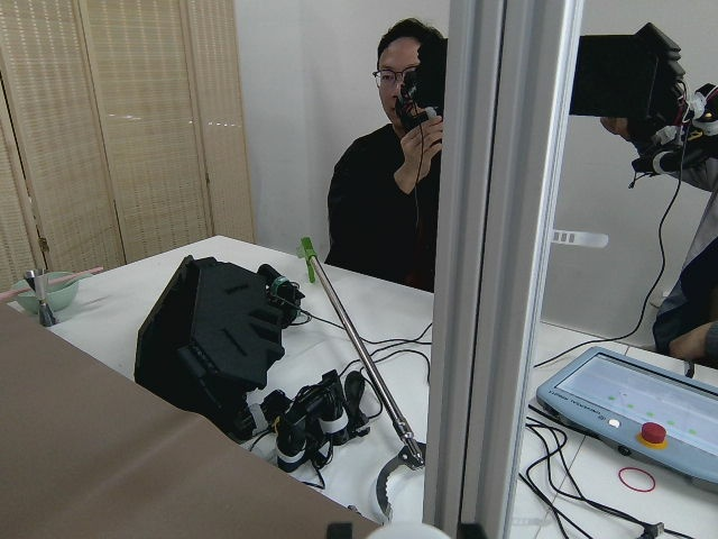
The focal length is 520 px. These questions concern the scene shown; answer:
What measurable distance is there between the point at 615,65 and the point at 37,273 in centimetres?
113.4

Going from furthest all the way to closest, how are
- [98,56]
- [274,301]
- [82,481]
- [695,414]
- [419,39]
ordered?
[98,56], [419,39], [274,301], [695,414], [82,481]

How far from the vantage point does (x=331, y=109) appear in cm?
270.2

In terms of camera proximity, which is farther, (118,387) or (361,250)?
(361,250)

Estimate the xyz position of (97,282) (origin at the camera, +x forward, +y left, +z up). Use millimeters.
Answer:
(1289, 655, -36)

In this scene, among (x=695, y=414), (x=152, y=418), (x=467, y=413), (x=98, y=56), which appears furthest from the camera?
(x=98, y=56)

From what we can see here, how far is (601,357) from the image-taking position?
90.5 centimetres

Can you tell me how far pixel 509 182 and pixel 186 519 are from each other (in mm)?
441

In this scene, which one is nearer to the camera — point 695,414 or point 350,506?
point 350,506

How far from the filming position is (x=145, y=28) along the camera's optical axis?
187.7cm

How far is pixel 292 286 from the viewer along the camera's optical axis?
105.6 centimetres

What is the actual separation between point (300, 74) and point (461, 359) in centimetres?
264.7

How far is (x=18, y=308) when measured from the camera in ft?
3.616

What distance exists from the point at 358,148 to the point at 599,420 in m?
0.900

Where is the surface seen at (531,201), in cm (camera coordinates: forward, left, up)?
(28.3, -9.3, 3.6)

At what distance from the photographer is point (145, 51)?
6.221 ft

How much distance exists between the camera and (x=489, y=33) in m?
0.269

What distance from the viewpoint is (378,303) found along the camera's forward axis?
1183 mm

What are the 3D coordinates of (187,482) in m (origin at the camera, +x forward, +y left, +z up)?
(0.546, 0.182, -0.226)

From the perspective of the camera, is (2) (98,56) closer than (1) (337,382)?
No

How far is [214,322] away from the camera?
78.3cm

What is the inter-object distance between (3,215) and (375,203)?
108.7 cm

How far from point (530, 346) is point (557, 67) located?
0.163m
